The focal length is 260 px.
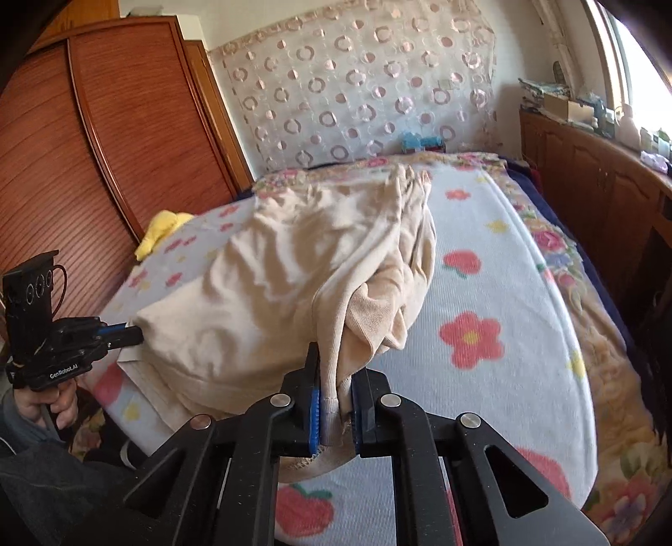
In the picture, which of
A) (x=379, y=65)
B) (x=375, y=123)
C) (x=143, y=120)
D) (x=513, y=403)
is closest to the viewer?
(x=513, y=403)

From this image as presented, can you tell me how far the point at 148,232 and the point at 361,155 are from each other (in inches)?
68.55

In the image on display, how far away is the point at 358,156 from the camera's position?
6.326 ft

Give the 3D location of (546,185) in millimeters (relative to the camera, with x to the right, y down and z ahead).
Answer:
(1407, -669, 1189)

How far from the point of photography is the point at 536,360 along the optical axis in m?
0.139

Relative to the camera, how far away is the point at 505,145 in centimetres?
147.7

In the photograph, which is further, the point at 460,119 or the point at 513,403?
the point at 460,119

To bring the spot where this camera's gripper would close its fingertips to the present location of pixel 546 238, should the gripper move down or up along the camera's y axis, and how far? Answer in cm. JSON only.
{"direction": "up", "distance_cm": 17.9}

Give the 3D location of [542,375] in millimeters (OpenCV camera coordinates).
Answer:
(145, 62, 129)

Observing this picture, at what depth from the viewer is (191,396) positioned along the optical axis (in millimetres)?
168

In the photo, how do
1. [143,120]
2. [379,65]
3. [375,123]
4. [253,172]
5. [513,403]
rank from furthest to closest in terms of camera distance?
[253,172] → [375,123] → [379,65] → [143,120] → [513,403]

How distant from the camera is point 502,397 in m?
0.132

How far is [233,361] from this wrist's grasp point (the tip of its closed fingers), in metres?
0.085

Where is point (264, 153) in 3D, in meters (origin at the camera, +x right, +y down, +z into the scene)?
(-0.629, -1.195, 2.065)

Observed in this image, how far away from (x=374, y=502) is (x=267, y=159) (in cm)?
244.6

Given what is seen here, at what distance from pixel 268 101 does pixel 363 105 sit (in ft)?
2.600

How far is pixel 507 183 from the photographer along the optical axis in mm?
841

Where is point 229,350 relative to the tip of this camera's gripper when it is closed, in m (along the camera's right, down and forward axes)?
(-0.080, 0.012, 0.051)

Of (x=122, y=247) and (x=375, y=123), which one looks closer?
(x=122, y=247)

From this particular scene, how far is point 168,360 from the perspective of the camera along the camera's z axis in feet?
0.591

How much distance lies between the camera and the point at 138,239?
0.827 m

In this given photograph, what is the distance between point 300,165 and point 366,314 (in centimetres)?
226.0

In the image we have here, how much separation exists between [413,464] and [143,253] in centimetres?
85.9

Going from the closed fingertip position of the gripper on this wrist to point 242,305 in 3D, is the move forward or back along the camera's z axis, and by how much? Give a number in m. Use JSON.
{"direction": "forward", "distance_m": 0.098}

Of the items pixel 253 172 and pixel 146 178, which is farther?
pixel 253 172

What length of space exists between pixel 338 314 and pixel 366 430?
6.0 centimetres

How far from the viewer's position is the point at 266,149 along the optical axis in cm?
203.3
